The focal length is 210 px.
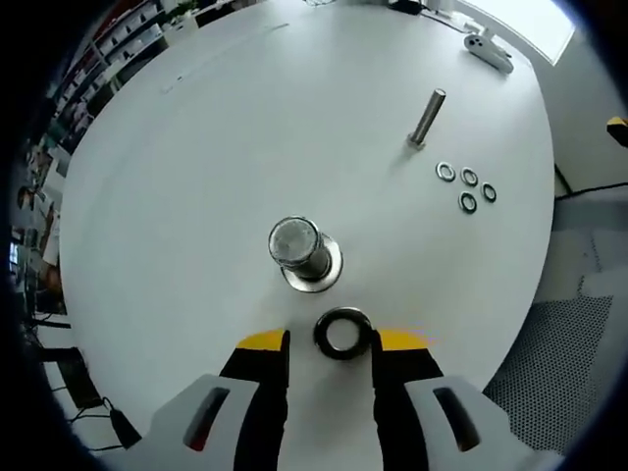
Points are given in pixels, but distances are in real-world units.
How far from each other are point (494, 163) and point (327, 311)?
0.220 m

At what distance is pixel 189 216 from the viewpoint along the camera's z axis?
0.149 meters

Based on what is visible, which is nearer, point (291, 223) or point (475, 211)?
point (291, 223)

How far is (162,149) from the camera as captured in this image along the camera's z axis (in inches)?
6.81

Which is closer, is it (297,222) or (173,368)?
(297,222)

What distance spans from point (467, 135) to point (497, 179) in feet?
0.185

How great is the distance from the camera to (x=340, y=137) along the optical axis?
0.162 metres

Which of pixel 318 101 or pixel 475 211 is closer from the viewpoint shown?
pixel 475 211

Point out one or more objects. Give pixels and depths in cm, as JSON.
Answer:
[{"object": "shiny threaded stud", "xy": [302, 247], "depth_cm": 7.1}, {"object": "white table", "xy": [196, 167], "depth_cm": 16.2}, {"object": "dark washer", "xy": [343, 333], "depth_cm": 12.6}]

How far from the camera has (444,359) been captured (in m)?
0.117

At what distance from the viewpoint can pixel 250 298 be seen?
5.23 inches

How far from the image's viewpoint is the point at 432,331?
123 millimetres

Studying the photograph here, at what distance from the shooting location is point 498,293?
12.6 cm

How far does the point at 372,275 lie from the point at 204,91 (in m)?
0.311

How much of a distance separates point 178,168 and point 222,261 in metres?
0.119

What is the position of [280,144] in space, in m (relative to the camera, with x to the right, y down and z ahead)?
(-0.040, -0.081, 0.163)

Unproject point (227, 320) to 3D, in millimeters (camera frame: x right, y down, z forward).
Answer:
(-72, 58, 129)

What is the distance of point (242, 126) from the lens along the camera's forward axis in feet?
0.562
